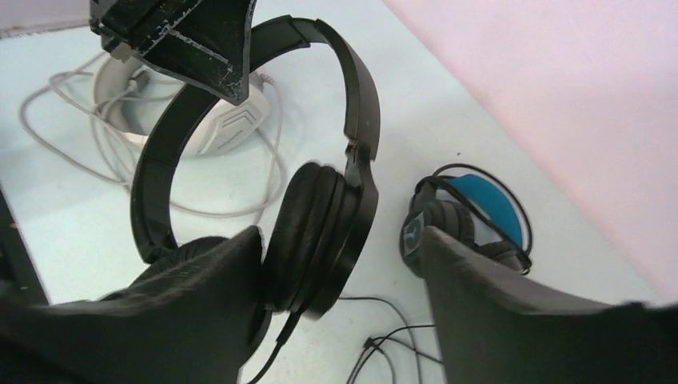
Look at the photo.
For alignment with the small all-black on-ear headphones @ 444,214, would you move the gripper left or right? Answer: That's right.
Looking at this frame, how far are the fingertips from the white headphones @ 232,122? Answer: I'd put it at 30 cm.
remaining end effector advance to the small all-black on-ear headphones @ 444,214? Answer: Close to 15 cm.
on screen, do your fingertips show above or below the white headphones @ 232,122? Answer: The fingertips appear below the white headphones @ 232,122 in the photo.
